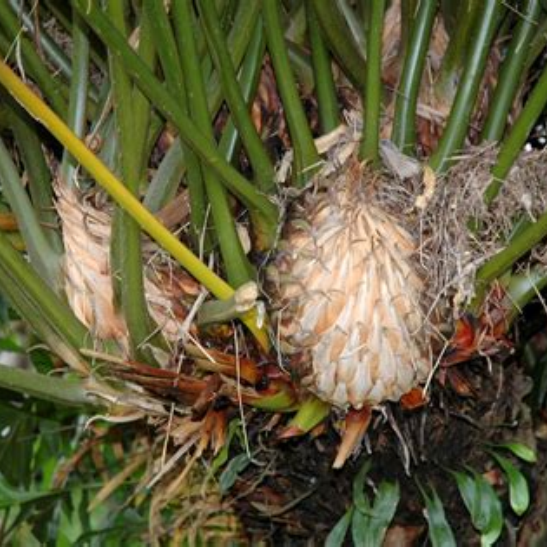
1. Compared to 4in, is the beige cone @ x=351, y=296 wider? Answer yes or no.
yes
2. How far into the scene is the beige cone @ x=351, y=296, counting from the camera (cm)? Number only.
255.7
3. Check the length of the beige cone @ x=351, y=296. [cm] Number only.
32.1
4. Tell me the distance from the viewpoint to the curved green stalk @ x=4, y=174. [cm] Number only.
282.8
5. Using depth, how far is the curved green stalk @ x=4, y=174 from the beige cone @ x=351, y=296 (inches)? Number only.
24.4
